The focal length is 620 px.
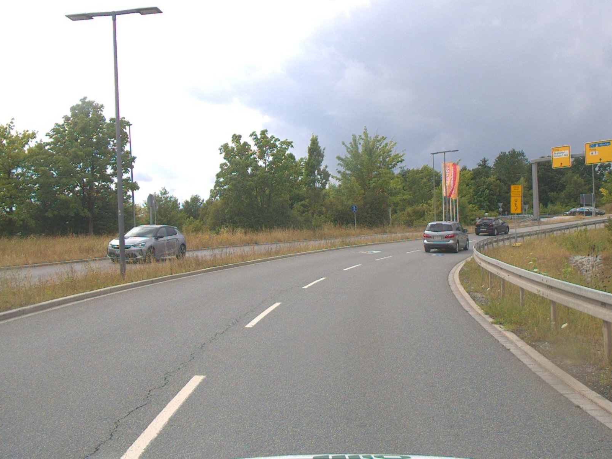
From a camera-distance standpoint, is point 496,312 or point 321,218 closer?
point 496,312

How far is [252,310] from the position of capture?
1102 cm

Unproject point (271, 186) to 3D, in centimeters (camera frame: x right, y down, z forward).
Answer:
(-299, -352, 5346)

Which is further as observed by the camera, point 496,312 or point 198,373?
point 496,312

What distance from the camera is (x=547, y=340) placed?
833cm

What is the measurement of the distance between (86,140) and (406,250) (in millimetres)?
23418

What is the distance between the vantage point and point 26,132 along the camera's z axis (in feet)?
146

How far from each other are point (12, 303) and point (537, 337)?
845 centimetres

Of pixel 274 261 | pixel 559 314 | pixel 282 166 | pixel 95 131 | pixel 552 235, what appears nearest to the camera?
pixel 559 314

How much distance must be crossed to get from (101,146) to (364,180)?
1109 inches

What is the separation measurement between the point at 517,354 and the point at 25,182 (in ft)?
137

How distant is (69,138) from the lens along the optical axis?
1683 inches

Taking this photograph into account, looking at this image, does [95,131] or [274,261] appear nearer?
[274,261]

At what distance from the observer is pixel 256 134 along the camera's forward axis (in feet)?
173

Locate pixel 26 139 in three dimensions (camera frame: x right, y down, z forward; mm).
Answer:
(-19573, -6004, 44029)

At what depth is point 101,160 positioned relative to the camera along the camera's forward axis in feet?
147

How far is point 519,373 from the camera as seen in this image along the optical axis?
22.3 ft

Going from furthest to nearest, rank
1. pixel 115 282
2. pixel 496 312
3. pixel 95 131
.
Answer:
pixel 95 131 → pixel 115 282 → pixel 496 312

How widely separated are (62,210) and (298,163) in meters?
24.0

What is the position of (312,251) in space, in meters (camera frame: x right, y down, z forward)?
(0.32, 1.03, 31.02)

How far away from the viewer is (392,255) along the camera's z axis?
2929cm

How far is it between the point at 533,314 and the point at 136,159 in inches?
1561

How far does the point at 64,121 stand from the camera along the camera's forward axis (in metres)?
45.0
